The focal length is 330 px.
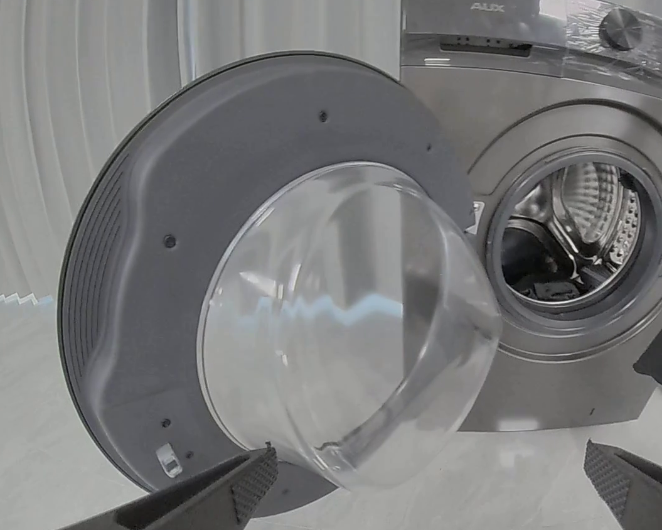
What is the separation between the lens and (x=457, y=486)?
1.740ft

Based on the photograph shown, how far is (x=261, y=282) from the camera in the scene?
0.21 meters

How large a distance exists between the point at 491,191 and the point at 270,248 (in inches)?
13.74

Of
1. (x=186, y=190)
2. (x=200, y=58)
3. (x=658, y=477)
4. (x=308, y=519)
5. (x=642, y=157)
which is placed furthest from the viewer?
(x=200, y=58)

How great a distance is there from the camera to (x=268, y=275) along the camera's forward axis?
215 millimetres

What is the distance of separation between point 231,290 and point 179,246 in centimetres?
4.3

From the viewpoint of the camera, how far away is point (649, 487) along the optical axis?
4.1 cm

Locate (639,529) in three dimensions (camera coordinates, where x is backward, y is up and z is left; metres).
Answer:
(-0.041, -0.067, -0.071)

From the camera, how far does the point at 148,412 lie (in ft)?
0.64

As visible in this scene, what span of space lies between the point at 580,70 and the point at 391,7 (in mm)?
668

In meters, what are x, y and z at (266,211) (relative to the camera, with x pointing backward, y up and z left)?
(-0.218, 0.035, 0.043)

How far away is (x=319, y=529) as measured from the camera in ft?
1.66

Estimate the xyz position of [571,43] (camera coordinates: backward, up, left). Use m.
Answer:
(-0.291, 0.294, -0.281)

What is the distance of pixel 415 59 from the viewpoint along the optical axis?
37.3cm

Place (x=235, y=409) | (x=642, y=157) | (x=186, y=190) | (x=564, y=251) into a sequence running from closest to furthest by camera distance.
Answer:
1. (x=186, y=190)
2. (x=235, y=409)
3. (x=642, y=157)
4. (x=564, y=251)

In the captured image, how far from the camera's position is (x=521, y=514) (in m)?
0.44

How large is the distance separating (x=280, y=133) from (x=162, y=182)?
0.08 metres

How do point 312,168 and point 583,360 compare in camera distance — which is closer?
point 312,168

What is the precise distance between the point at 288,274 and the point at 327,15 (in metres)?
0.93

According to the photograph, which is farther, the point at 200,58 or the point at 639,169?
the point at 200,58

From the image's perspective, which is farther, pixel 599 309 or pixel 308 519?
pixel 308 519

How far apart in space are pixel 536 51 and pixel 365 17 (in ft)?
2.16

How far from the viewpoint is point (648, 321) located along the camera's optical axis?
0.41m
